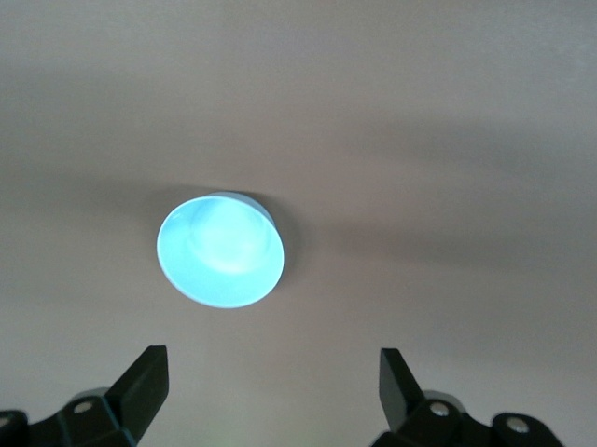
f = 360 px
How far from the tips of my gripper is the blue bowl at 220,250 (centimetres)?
23.7
